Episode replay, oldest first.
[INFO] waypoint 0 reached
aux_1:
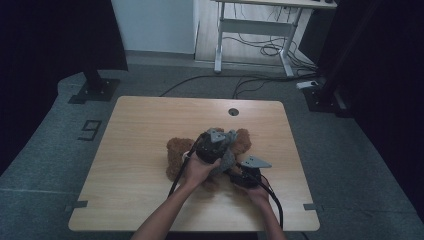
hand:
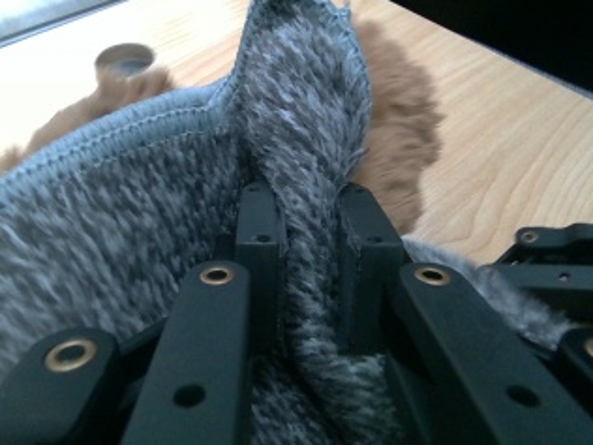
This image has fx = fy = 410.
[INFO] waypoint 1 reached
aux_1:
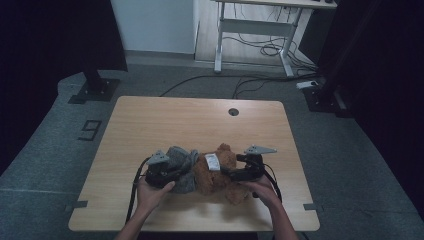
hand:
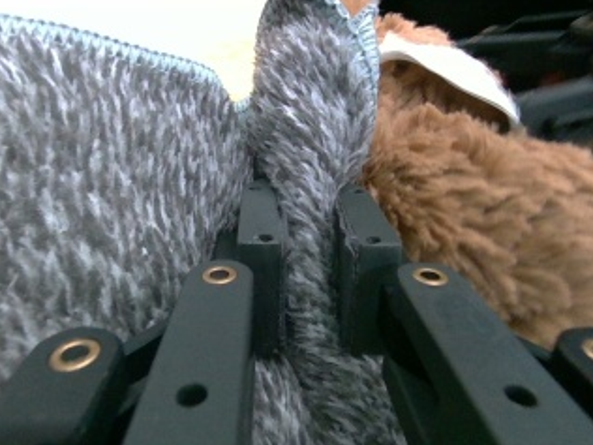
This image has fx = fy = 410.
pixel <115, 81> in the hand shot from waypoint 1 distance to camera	9.1 centimetres
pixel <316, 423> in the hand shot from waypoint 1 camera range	9.2 centimetres
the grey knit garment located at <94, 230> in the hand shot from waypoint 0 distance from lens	10.0 centimetres
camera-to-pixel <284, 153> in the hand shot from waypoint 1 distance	9.8 centimetres
